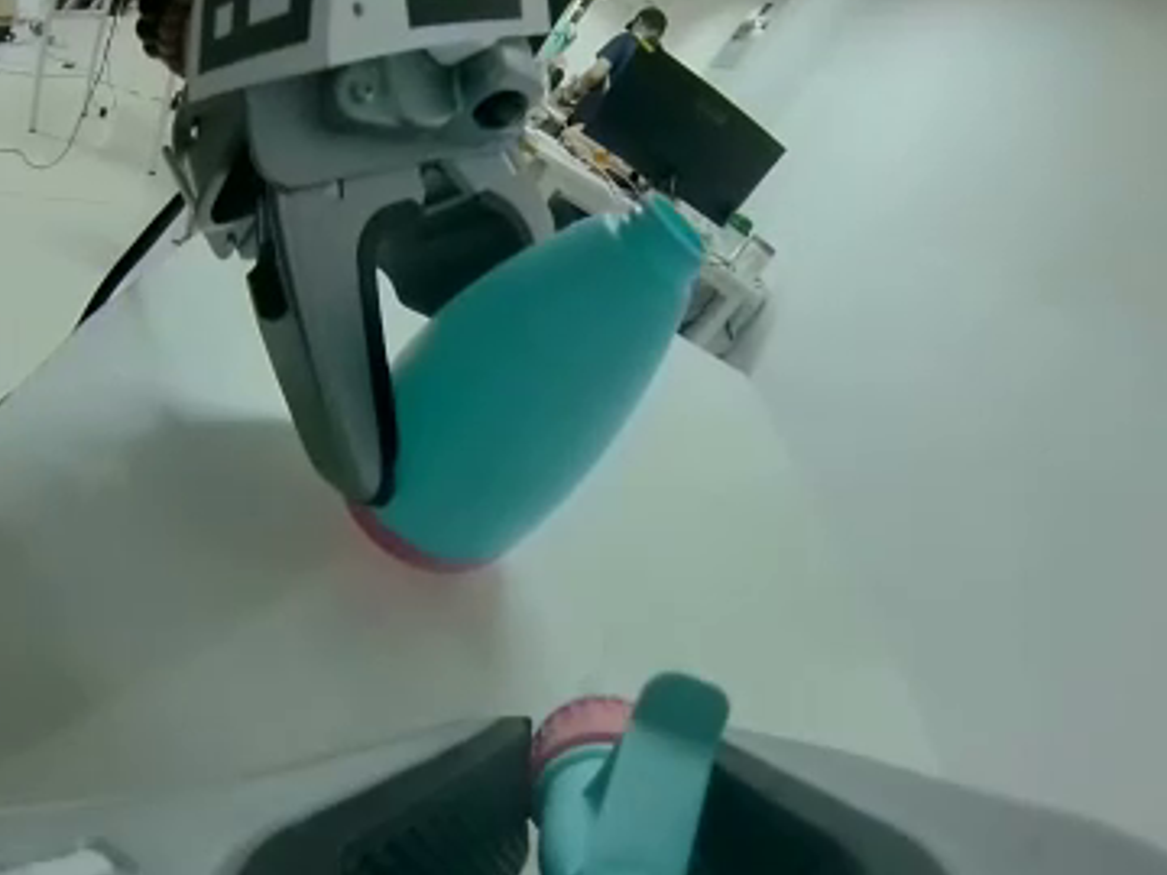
Q1. Teleop here, how wide is the teal bottle at (520, 384) so I can set the jaws? (in cm)
A1. 6.4 centimetres

